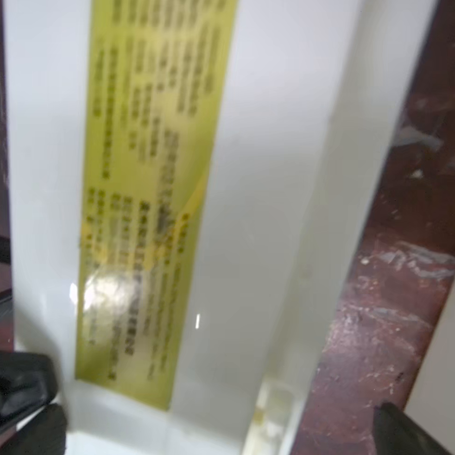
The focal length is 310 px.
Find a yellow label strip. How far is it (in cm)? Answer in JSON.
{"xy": [156, 183], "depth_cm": 7.0}
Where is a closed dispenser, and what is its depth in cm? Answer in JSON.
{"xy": [267, 159], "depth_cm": 6.4}
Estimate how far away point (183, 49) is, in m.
0.06
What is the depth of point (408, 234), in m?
0.14
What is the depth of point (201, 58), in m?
0.06
